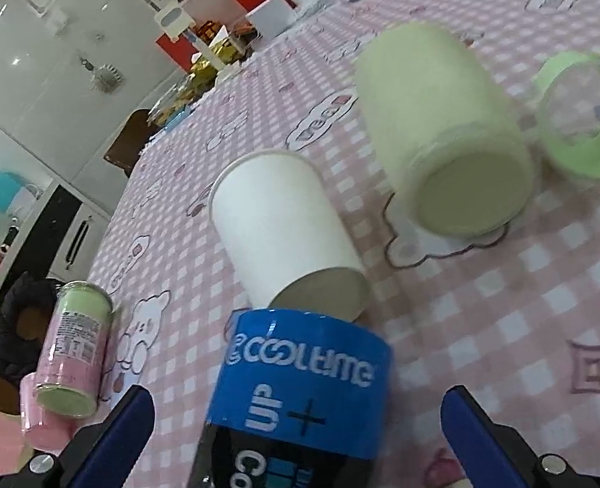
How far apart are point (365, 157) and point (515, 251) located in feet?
0.450

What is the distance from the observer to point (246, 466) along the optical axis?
3.57 inches

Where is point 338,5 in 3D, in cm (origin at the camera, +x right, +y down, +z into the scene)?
(7.9, -50.5, 63.5)

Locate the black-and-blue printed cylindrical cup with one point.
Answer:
(292,469)

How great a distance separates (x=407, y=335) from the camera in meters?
0.153

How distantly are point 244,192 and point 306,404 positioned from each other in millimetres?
114

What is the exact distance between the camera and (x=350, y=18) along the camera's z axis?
517mm

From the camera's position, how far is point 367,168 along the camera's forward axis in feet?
0.801

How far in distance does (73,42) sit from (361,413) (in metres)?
1.476

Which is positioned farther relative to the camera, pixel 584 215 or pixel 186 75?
pixel 186 75

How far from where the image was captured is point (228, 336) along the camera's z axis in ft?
0.741

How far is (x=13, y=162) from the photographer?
1.212m

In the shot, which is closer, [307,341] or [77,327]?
[307,341]

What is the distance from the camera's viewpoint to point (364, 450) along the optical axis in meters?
0.101

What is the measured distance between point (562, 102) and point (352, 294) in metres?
0.146

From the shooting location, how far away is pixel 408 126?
5.37 inches

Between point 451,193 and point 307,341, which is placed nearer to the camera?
point 307,341

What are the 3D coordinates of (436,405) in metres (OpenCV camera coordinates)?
(0.055, 0.063, 0.126)
